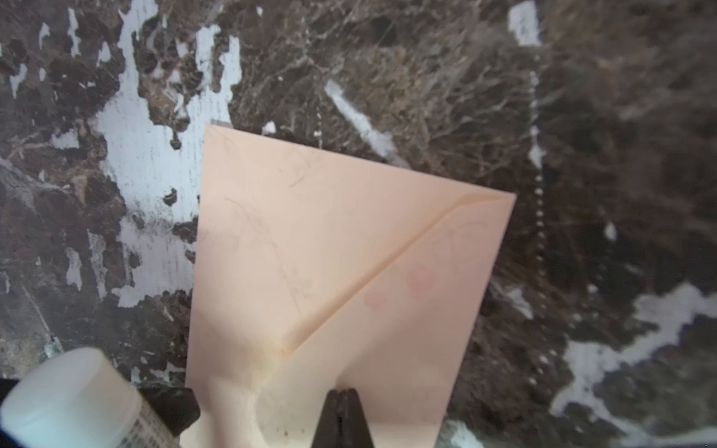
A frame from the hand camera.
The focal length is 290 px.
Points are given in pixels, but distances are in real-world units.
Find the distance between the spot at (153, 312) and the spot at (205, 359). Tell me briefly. Approximately 37 millimeters.
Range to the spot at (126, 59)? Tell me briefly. Approximately 122 millimeters.
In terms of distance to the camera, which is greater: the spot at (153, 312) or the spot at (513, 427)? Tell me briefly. the spot at (153, 312)
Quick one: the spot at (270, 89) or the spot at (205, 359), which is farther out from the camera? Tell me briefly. The more distant is the spot at (205, 359).
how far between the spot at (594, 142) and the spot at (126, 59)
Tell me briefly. Best guess: 178 millimeters.
